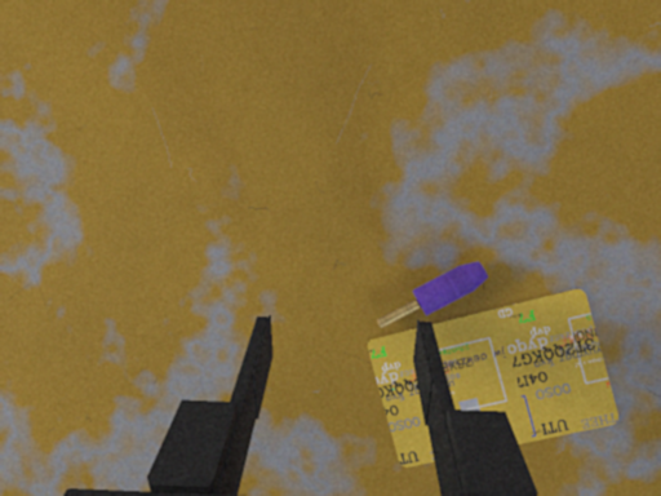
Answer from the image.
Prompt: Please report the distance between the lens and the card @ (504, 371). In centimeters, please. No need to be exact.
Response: 18 cm from the camera.

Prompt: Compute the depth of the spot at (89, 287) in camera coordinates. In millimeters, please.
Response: The camera is 198 mm from the spot at (89, 287).

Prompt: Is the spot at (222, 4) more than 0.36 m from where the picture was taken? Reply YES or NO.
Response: NO

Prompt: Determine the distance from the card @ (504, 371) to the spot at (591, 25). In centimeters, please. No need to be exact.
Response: The distance is about 13 cm.

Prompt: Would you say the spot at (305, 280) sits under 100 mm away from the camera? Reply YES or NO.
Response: NO

